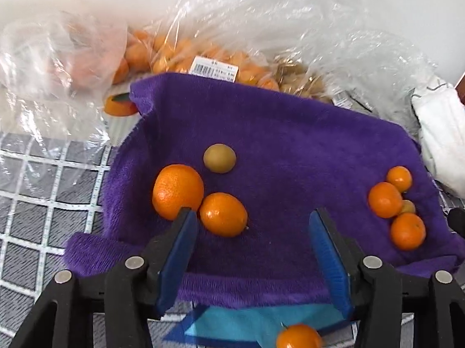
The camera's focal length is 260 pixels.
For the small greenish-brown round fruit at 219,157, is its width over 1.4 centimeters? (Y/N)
Y
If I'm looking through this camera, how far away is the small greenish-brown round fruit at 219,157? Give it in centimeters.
21.7
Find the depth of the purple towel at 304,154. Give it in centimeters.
27.6
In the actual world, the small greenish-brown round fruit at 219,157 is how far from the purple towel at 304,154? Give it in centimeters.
10.4
